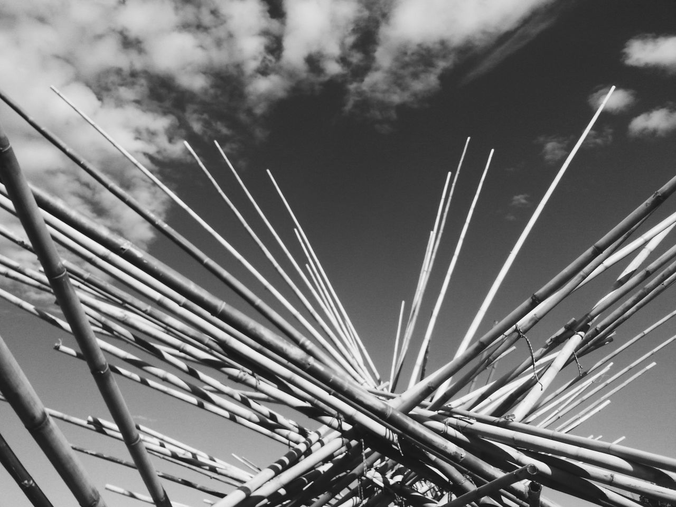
Query: How far does the bamboo pole at column 526, row 232 lie from the point of view of this shot?
Result: about 350 cm
Query: Estimate depth: the thin bamboo cane at column 270, row 340.
Result: about 215 cm
Query: How long would a straight line from the thin bamboo cane at column 270, row 340 to the bamboo pole at column 526, row 232 be?
Result: about 208 cm
Query: Estimate the camera's range to the spot at column 47, row 433.
Result: about 177 cm
Query: Please report the distance between the lens and the spot at column 0, row 362.
Result: about 167 cm
